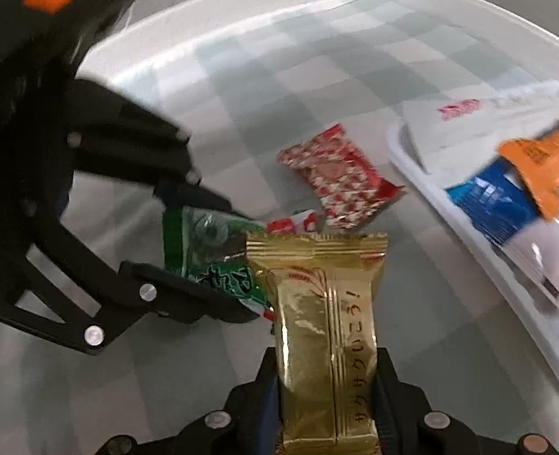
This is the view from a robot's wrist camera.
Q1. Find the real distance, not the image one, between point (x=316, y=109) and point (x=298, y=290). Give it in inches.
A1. 7 inches.

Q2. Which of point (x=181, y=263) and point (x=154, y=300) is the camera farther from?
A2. Point (x=181, y=263).

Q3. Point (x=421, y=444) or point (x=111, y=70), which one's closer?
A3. Point (x=421, y=444).

